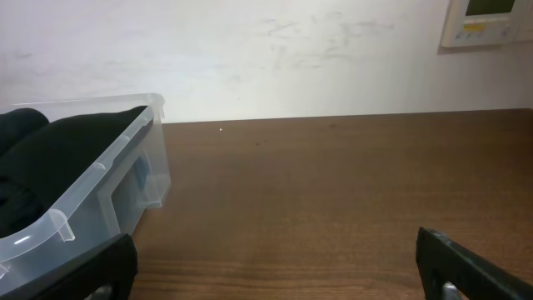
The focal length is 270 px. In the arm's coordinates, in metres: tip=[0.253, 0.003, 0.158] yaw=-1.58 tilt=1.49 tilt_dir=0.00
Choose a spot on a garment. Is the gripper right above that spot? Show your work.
Garment: pixel (43, 163)
Spot straight below the gripper: below the image
Gap right in the image ≈ -0.195 m
Gap up in the image ≈ 0.128 m
Image right, in the arm's axes = (cos(yaw), sin(yaw)) = (cos(-1.58), sin(-1.58)) = (-0.009, -1.000)
Image up, in the arm's axes = (-sin(yaw), cos(yaw)) = (1.000, -0.009)
Move = gap right * image right + gap up * image up = -0.195 * (-0.009, -1.000) + 0.128 * (1.000, -0.009) = (0.130, 0.194) m
Goal = tip + move = (0.253, 0.003) + (0.130, 0.194) = (0.383, 0.197) m
Distance to move = sqrt(0.130^2 + 0.194^2) = 0.234 m
Lined up (within 0.02 m)? 0.234 >= 0.02, so no
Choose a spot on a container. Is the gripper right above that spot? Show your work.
Container: pixel (77, 223)
Spot straight below the gripper: below the image
Gap right in the image ≈ -0.146 m
Gap up in the image ≈ 0.081 m
Image right, in the arm's axes = (cos(yaw), sin(yaw)) = (cos(-1.58), sin(-1.58)) = (-0.009, -1.000)
Image up, in the arm's axes = (-sin(yaw), cos(yaw)) = (1.000, -0.009)
Move = gap right * image right + gap up * image up = -0.146 * (-0.009, -1.000) + 0.081 * (1.000, -0.009) = (0.082, 0.145) m
Goal = tip + move = (0.253, 0.003) + (0.082, 0.145) = (0.335, 0.148) m
Distance to move = sqrt(0.082^2 + 0.145^2) = 0.167 m
Lined up (within 0.02 m)? 0.167 >= 0.02, so no
